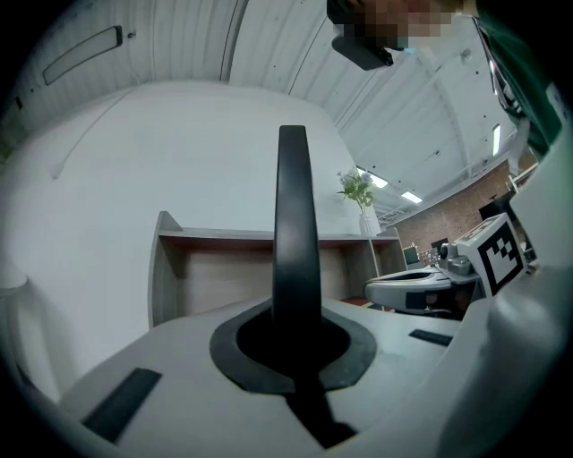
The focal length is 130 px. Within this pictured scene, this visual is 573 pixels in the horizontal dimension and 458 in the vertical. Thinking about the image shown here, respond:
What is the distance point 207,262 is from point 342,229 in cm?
56.1

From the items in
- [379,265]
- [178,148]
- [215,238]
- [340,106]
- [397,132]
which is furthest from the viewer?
[397,132]

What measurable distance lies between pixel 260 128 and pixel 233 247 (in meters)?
0.71

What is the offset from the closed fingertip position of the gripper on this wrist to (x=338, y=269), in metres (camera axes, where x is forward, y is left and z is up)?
(0.405, -0.203, -0.112)

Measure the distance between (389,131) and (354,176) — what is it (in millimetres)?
2161

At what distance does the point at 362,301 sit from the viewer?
38.1 cm

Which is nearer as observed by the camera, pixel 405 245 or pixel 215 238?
pixel 215 238

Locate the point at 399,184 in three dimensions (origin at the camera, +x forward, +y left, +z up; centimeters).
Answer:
(296.2, -307.9, 120.4)

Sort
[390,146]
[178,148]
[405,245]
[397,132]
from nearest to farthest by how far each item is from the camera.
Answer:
[178,148], [397,132], [390,146], [405,245]

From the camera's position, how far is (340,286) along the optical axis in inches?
19.31

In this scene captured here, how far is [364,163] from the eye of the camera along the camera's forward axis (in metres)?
2.26

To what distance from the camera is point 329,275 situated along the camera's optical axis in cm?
49.1

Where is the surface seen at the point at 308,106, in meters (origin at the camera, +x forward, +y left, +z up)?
(1.093, -0.222, 1.243)

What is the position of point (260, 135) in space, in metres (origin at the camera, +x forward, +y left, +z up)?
(0.645, 0.144, 0.509)

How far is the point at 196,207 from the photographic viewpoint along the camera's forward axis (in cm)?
40.6

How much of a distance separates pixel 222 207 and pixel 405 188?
4683 mm

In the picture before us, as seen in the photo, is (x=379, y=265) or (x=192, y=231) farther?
(x=379, y=265)

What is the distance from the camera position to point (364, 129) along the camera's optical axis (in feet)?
5.18

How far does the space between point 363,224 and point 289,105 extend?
120.1cm

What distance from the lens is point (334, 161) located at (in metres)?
0.81

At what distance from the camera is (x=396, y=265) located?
540 mm

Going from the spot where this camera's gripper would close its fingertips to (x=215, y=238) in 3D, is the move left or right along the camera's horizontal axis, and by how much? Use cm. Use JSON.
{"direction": "left", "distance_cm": 16.4}

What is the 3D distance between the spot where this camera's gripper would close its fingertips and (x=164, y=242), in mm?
318

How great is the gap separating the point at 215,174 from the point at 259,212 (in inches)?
9.17

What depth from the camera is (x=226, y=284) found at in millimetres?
358

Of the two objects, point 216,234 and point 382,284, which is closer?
point 382,284

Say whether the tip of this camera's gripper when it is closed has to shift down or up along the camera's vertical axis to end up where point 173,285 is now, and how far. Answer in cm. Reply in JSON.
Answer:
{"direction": "down", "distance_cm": 9.6}
